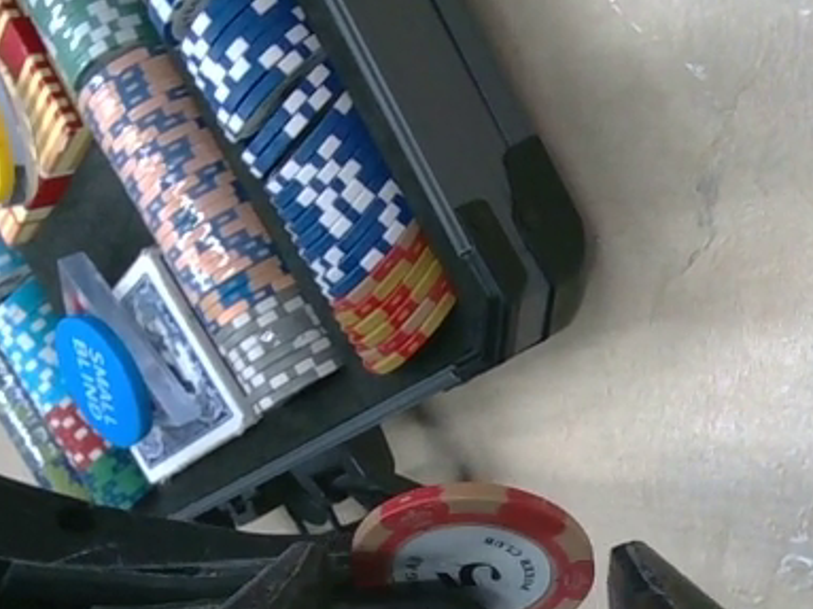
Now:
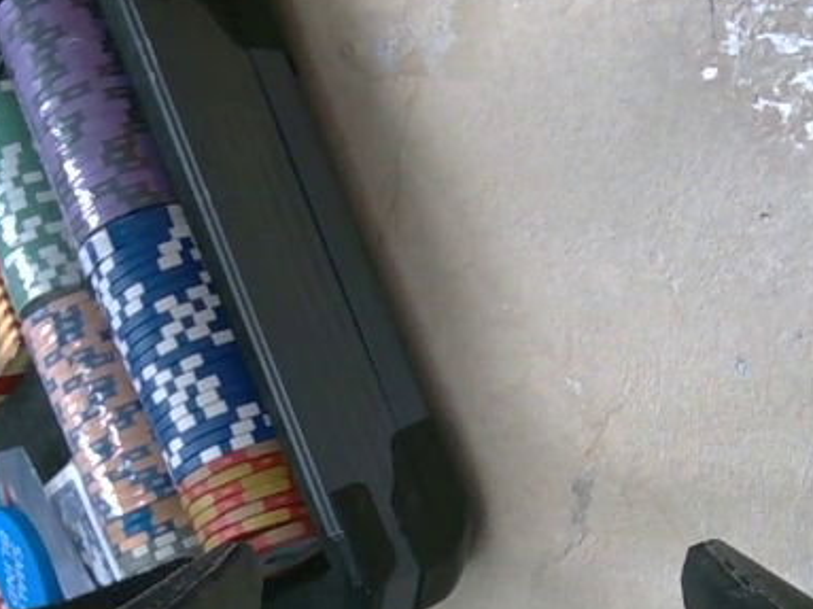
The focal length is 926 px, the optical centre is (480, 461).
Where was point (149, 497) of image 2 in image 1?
[243, 263]
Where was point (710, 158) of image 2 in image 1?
out of view
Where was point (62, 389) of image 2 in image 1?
[134, 159]
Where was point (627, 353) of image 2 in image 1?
[759, 18]
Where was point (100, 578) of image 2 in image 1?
[189, 375]
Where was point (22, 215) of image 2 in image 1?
out of view
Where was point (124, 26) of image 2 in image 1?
out of view
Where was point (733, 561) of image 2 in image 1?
on the gripper
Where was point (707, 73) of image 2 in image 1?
out of view
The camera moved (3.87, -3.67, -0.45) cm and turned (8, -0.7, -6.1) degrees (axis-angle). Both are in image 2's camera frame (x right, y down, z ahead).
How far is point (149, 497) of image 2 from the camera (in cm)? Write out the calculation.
In image 1: (243, 263)
Lens distortion: small
With the camera's turn undone = (243, 263) rotated by (-8, 0.7, 6.1) degrees = (275, 373)
Disparity in x = 275 − 149 = 126 px
Pixels from centre = 275 − 480 = -205 px
Depth = (focal length × move right − pixels from centre × move ahead) ÷ disparity = (926 × 3.87 − (-205) × (-0.45)) ÷ 126 = (3583.62 − 92.25) ÷ 126 = 3491.37 ÷ 126 = 27.7 cm
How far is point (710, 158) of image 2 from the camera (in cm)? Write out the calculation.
In image 1: out of view, so can't triangulate
Depth ≈ 19.2 cm
